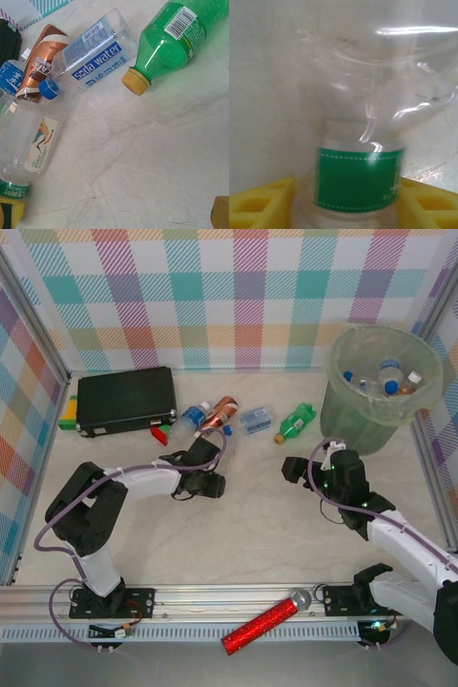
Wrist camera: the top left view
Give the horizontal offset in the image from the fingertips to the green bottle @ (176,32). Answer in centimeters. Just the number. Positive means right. 7.1
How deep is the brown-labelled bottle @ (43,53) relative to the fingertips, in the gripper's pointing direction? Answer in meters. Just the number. 0.291
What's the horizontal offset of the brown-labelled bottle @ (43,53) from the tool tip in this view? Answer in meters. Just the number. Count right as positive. -0.099
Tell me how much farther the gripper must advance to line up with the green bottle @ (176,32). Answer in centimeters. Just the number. 16.3
